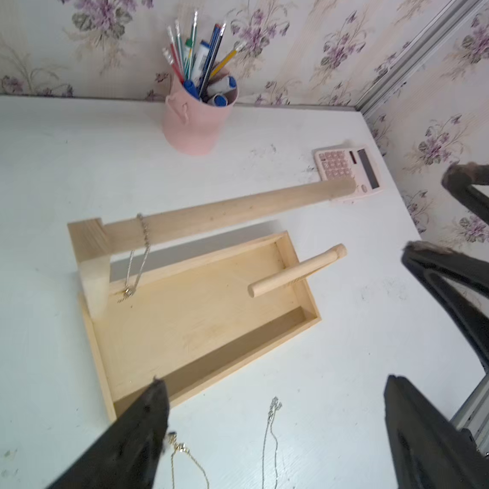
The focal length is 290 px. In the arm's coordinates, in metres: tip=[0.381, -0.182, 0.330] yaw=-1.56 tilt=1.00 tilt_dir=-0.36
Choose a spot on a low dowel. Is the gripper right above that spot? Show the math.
Low dowel: pixel (305, 268)
Going straight down, the gripper lands at: (152, 377)
Error right in the picture ≈ 0.134 m
Error up in the picture ≈ 0.110 m
Picture right, in the arm's axes = (cos(yaw), sin(yaw)) = (cos(-1.56), sin(-1.56)) = (0.011, -1.000)
Picture up, in the arm's axes = (-sin(yaw), cos(yaw)) = (1.000, 0.011)
Move = error right · picture right + error up · picture up = 0.134 · (0.011, -1.000) + 0.110 · (1.000, 0.011) = (0.111, -0.133) m
New position = tip + move = (0.381, -0.182) + (0.111, -0.133) = (0.492, -0.315) m
Length of the move = √(0.111² + (-0.133)²) = 0.173 m
Lined up (within 0.02 m)? 0.173 ≥ 0.02, so no
